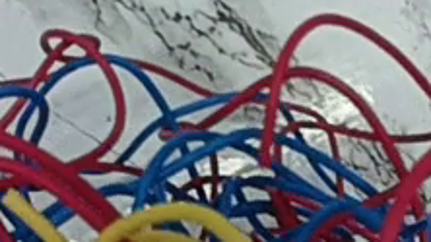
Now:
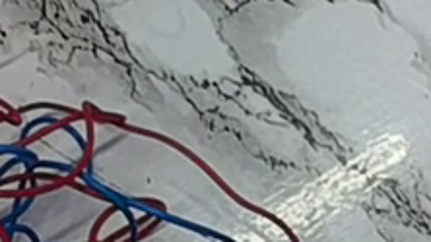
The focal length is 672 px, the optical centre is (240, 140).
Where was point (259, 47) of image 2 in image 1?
out of view
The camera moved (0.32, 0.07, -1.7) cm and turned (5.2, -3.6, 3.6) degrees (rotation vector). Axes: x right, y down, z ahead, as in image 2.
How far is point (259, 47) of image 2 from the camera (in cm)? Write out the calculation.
Match in image 1: out of view, so can't triangulate
Depth by eye ≈ 21.0 cm
